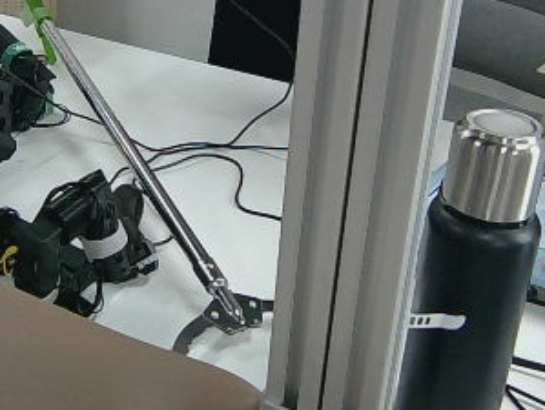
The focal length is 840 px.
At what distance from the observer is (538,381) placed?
0.697m

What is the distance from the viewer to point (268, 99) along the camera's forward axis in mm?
1164

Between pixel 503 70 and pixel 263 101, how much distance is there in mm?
1075

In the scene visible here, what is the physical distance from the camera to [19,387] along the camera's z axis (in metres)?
0.490

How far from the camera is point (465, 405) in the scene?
59.3cm

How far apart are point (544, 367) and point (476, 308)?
191 millimetres

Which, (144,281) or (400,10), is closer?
(400,10)

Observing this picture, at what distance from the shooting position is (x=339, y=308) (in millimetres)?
416

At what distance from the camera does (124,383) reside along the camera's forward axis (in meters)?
0.498

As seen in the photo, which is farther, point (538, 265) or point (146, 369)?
point (538, 265)

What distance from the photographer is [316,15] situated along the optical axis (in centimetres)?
35.5

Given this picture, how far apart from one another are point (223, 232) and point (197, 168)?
137 millimetres

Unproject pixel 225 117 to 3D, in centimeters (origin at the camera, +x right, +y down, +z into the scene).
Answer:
(-6.2, -11.5, 109.9)

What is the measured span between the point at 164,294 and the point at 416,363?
0.239 m

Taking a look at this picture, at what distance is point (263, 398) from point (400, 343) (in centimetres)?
8.2

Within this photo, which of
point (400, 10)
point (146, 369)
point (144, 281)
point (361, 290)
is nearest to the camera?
point (400, 10)

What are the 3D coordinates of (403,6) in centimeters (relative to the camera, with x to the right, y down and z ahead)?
(5.3, -8.0, 33.9)

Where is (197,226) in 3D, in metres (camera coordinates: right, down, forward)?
(-0.076, 0.022, 0.859)

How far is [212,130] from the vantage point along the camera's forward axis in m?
1.063

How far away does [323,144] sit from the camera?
0.384m

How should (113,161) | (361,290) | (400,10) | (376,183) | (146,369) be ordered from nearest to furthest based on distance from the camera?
(400,10), (376,183), (361,290), (146,369), (113,161)

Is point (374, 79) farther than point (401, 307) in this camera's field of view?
No

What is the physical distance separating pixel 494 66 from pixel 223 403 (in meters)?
1.734
